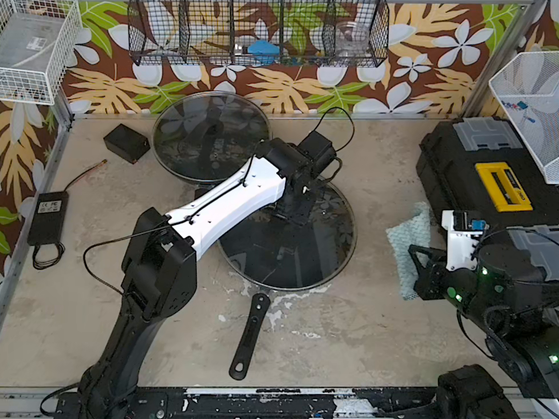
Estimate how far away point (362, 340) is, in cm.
84.5
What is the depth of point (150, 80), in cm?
118.2
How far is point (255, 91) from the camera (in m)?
1.212
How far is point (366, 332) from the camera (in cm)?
85.3
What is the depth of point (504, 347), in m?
0.510
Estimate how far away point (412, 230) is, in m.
0.717
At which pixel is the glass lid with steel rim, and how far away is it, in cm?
(280, 252), 94.2 cm
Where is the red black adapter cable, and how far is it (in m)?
(62, 255), 0.955 m
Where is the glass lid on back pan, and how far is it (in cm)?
(200, 136), 95.4 cm
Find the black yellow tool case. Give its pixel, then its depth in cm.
(481, 165), 89.7 cm
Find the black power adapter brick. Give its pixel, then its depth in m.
(47, 222), 0.989 m
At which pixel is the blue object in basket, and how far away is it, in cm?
(265, 51), 95.9 cm
